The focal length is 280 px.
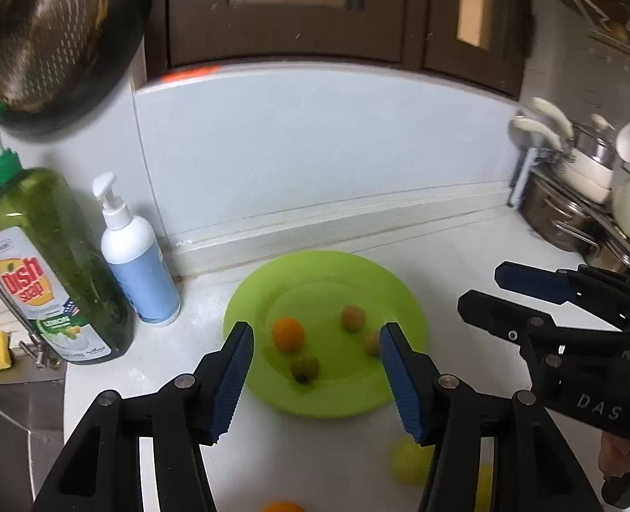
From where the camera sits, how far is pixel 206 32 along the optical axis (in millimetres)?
238

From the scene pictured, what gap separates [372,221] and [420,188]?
0.115 metres

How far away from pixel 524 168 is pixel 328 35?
0.512 m

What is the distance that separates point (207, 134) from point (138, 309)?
8.20 inches

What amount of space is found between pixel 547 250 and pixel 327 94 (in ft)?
1.775

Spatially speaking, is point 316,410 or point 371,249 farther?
point 371,249

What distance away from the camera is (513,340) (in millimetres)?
100

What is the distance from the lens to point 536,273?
0.131 metres

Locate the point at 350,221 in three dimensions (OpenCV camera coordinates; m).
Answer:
(0.054, -0.051, 0.416)

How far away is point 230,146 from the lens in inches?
11.41

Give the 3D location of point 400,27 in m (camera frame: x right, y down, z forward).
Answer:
(0.130, -0.352, 0.307)

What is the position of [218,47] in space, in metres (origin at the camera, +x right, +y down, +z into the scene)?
(-0.119, -0.255, 0.257)

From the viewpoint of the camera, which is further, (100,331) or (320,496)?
(100,331)

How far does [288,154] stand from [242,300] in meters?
0.183

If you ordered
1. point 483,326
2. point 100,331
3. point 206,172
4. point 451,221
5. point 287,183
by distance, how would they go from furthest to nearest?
1. point 451,221
2. point 287,183
3. point 206,172
4. point 100,331
5. point 483,326

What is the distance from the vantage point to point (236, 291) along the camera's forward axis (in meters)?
0.320

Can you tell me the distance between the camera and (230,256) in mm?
370

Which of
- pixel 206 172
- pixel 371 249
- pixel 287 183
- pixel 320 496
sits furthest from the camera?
pixel 371 249

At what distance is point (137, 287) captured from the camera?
24.2cm

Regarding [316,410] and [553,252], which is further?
[553,252]

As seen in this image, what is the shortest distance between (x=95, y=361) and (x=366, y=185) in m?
0.436

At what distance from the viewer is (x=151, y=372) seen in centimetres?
24.9

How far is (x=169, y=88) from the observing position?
219 mm
